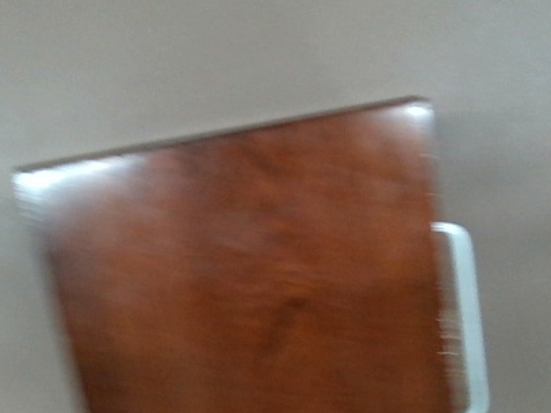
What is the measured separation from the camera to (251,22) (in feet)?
1.73

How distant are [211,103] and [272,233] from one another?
24.0 cm

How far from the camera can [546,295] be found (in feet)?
1.84

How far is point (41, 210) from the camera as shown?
33.0 cm

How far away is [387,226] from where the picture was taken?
1.105ft

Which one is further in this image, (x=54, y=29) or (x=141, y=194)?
(x=54, y=29)

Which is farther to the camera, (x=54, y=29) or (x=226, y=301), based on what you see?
(x=54, y=29)

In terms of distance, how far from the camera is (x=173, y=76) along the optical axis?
1.741 feet

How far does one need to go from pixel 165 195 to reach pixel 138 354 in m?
0.11

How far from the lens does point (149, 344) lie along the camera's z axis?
1.113 ft

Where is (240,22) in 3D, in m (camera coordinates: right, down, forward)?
(-0.034, -0.179, 0.528)

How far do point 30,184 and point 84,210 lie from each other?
0.04 meters

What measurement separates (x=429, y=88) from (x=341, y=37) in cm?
10.2

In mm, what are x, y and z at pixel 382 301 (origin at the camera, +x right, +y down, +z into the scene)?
(70, 62, 341)

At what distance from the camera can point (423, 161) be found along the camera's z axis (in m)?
0.33

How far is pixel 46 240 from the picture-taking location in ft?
1.09

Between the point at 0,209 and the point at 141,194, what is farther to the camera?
the point at 0,209

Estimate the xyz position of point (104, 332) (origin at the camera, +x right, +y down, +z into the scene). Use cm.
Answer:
(-11.2, 8.3, 33.8)

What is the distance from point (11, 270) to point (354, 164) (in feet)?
1.31

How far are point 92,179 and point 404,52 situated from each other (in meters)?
0.34

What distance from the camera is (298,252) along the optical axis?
1.105ft
